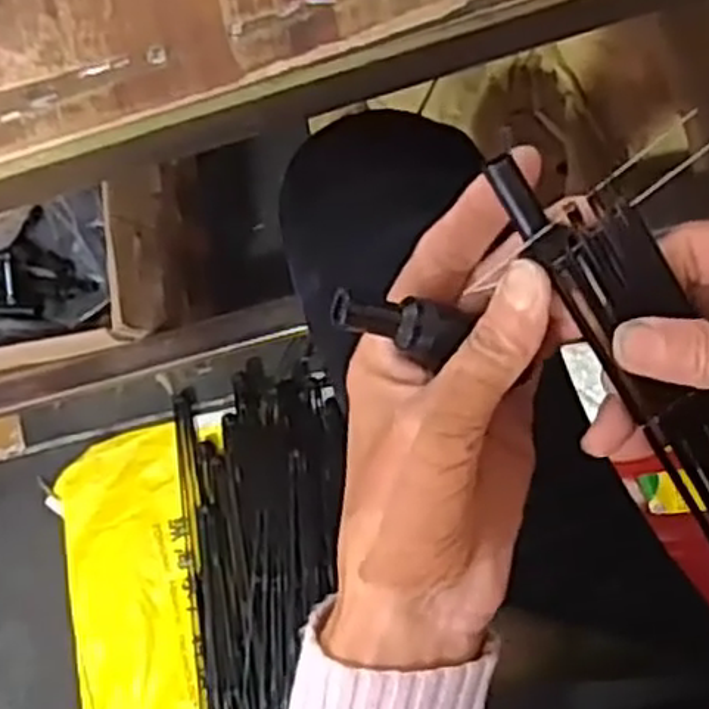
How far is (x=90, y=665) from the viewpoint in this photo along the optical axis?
3.907 feet

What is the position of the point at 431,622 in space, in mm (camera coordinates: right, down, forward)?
(26, 85, 295)

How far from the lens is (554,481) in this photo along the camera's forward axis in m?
0.490

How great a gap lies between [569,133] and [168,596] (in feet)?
2.346

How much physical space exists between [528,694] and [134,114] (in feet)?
0.980

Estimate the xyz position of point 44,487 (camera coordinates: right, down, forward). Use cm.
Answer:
(-36.4, 16.5, 121.8)

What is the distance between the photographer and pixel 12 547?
4.069ft

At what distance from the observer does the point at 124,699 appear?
1.163 metres

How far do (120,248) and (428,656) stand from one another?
2.471 feet

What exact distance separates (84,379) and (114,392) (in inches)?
6.44

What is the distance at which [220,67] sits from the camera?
0.389 meters

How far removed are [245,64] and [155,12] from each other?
0.043m

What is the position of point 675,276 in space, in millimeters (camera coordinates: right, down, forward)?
(107, -26, 301)

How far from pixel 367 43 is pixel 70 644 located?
101.8cm

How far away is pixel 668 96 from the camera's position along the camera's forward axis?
909mm

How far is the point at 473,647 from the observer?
30.6 centimetres

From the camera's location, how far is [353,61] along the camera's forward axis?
0.380m

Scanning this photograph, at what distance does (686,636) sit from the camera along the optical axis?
0.471 metres
